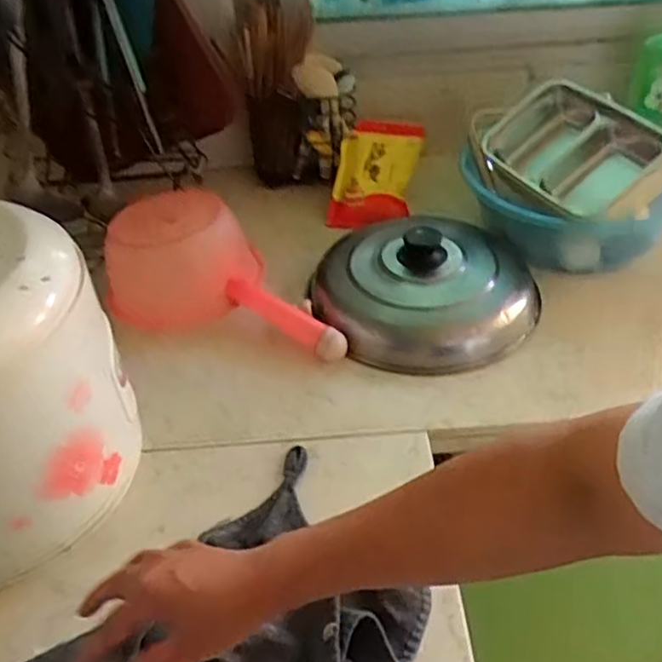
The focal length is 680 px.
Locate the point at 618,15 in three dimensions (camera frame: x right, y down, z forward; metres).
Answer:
(0.450, -0.494, 1.058)

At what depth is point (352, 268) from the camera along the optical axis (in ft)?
2.633

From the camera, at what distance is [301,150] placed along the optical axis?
1041 millimetres

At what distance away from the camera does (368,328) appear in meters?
0.751

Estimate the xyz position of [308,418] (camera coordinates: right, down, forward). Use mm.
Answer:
(-23, 90, 693)

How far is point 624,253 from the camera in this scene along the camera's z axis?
2.658 feet

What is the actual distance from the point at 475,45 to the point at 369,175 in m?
0.292

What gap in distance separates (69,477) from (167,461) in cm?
13.4

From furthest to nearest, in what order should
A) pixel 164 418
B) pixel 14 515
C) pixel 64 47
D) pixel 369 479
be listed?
pixel 64 47
pixel 164 418
pixel 369 479
pixel 14 515

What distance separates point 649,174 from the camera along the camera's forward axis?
755mm

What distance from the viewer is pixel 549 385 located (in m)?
0.701

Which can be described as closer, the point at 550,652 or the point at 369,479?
the point at 369,479

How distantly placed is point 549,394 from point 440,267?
0.639 feet

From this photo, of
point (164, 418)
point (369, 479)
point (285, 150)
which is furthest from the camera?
point (285, 150)

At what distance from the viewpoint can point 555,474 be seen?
14.15 inches

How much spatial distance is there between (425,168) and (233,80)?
0.359m

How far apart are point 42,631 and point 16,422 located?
0.620 feet

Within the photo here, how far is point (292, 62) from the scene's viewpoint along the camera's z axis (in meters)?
0.979

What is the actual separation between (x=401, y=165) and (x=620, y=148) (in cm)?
29.8

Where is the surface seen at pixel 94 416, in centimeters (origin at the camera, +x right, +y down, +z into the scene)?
(-19.0, 6.9, 54.9)

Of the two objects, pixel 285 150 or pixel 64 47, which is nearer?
pixel 64 47

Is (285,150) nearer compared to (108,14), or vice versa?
(108,14)

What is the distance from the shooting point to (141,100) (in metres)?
0.831
